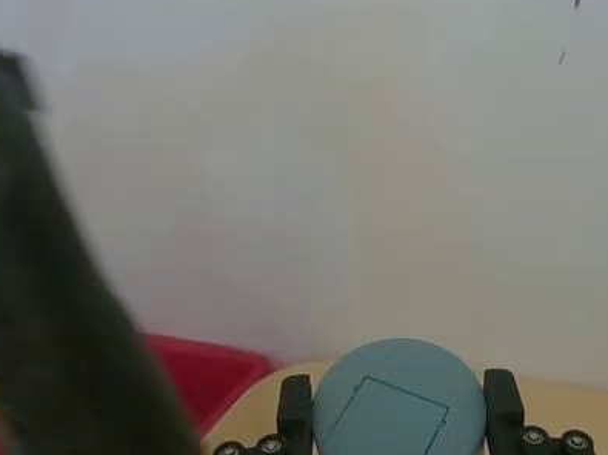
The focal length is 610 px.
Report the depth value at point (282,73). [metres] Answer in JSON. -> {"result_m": 0.37}
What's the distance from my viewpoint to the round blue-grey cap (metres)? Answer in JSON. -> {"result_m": 0.15}
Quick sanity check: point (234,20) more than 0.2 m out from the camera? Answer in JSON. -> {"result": true}
